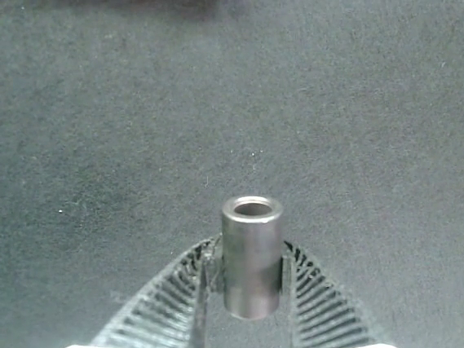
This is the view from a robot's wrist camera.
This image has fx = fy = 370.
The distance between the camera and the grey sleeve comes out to 0.116 m.
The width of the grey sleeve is 0.020 m.
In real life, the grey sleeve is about 0.041 m long.
